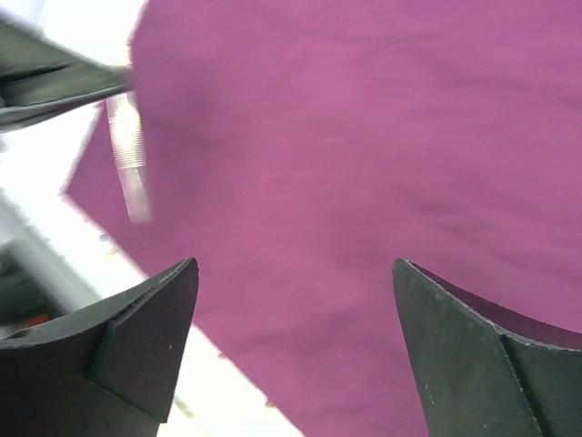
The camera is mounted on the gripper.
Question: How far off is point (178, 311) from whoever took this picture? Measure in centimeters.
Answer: Point (178, 311) sits about 12.5 centimeters away.

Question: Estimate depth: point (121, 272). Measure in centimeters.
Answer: Depth: 40.6 centimeters.

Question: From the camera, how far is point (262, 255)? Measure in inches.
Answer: 12.6 inches.

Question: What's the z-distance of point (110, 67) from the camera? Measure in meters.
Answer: Estimated at 0.244 meters.

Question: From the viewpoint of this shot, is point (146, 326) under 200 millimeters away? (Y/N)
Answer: Y

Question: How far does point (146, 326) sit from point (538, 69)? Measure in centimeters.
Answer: Around 27.4 centimeters, point to point.

